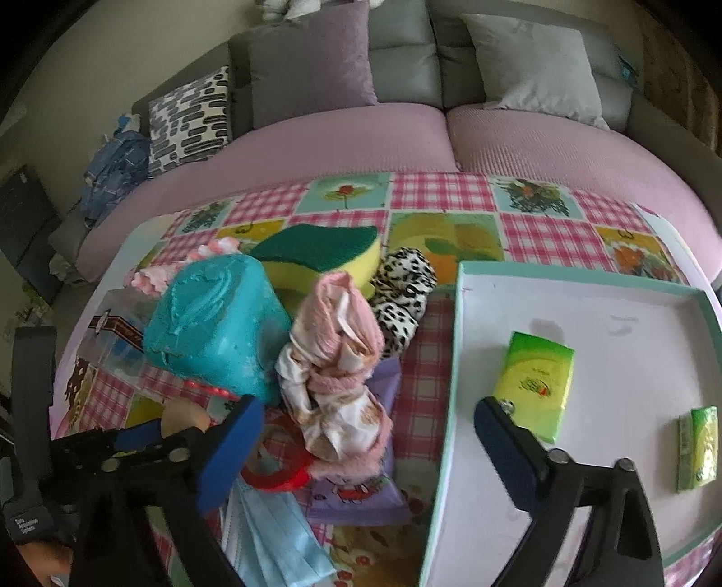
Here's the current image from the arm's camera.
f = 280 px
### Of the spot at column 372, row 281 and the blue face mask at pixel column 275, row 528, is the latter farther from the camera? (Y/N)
N

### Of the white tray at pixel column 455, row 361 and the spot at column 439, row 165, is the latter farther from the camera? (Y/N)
Y

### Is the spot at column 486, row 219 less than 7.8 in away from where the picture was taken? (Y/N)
N

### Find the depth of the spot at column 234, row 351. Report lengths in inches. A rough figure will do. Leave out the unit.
5

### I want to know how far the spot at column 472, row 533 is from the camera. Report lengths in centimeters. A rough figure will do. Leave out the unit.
11

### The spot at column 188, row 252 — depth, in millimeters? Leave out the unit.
328

